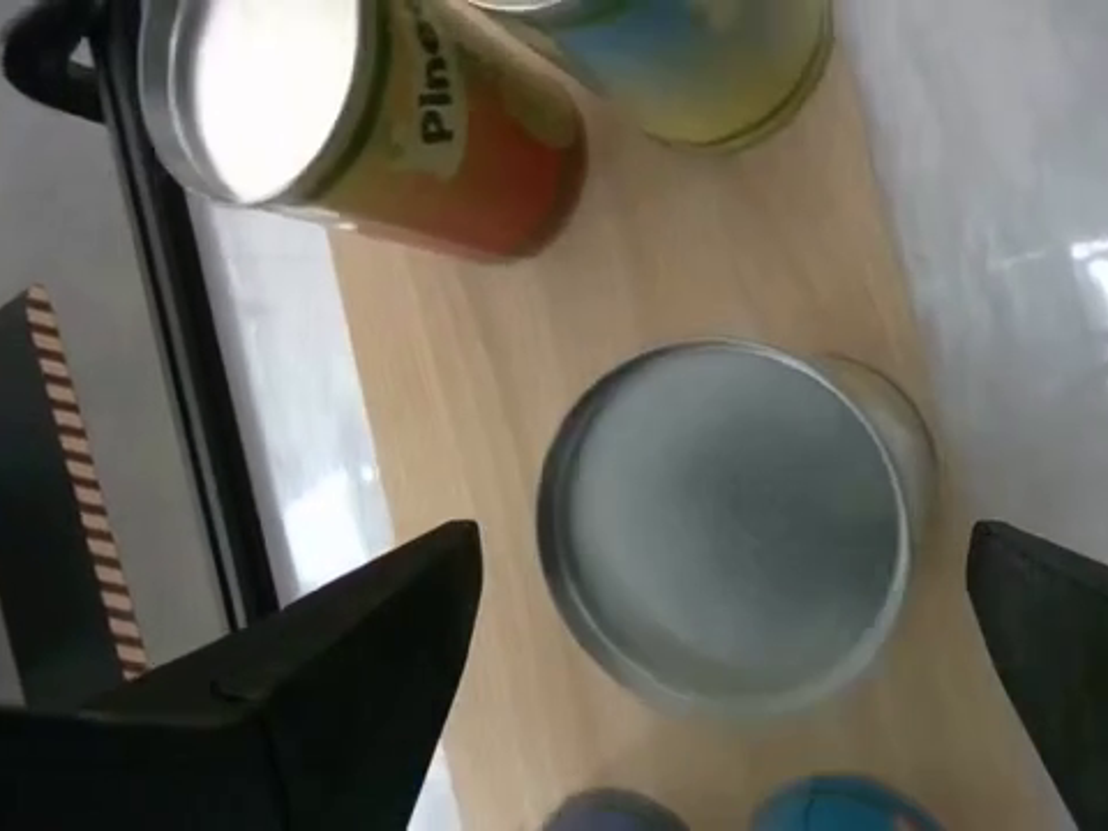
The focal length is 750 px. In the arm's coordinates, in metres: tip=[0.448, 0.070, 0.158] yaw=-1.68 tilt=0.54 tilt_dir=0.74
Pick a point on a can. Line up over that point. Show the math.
Can: pixel (728, 520)
Going straight down, the gripper lands at: (769, 533)
Error right in the picture ≈ -0.007 m
Error up in the picture ≈ 0.002 m
Picture right, in the arm's axes = (cos(yaw), sin(yaw)) = (cos(-1.68), sin(-1.68)) = (-0.109, -0.994)
Picture up, in the arm's axes = (-sin(yaw), cos(yaw)) = (0.994, -0.109)
Move = error right * picture right + error up * picture up = -0.007 * (-0.109, -0.994) + 0.002 * (0.994, -0.109) = (0.003, 0.007) m
New position = tip + move = (0.448, 0.070) + (0.003, 0.007) = (0.451, 0.077) m
Distance to move = sqrt(0.003^2 + 0.007^2) = 0.008 m
Already lined up (within 0.02 m)? 0.008 < 0.02, so yes
